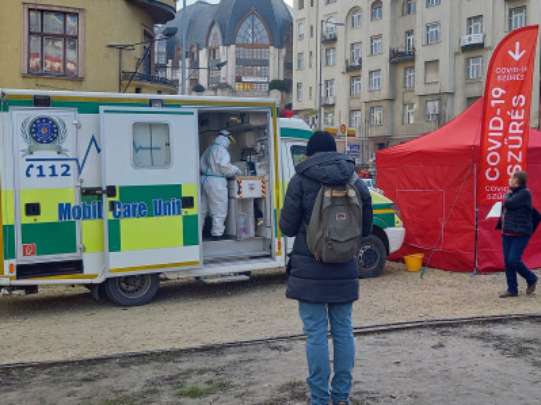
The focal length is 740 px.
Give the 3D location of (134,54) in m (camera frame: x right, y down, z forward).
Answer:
(-4.97, -5.44, 27.37)

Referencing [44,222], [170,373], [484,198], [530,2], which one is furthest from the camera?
[530,2]

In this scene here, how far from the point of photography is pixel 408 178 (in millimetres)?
14121

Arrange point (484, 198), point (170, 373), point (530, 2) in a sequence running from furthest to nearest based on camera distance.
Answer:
point (530, 2) → point (484, 198) → point (170, 373)

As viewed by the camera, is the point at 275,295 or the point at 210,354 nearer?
the point at 210,354

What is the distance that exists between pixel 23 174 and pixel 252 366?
14.3ft

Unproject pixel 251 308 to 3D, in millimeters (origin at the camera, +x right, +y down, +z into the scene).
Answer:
(-243, 1397, 9945)

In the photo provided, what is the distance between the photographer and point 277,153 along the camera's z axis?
11049mm

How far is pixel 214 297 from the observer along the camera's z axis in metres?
11.0

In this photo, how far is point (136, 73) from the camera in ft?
86.1

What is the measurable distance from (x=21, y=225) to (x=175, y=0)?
2133cm

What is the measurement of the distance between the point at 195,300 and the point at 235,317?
157 cm

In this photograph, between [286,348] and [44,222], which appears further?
[44,222]

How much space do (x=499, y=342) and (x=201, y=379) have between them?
3039mm

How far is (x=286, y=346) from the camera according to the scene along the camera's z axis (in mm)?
7378

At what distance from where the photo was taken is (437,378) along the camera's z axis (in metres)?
6.08

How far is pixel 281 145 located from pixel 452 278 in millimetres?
3742

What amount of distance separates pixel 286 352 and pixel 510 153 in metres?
6.67

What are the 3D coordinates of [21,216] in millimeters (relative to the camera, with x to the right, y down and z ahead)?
(-3059, 157, 9394)

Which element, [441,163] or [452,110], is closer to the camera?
[441,163]

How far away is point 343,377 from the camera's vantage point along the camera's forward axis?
16.5 feet

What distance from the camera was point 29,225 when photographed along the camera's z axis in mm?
9442

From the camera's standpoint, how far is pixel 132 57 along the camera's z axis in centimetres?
2713
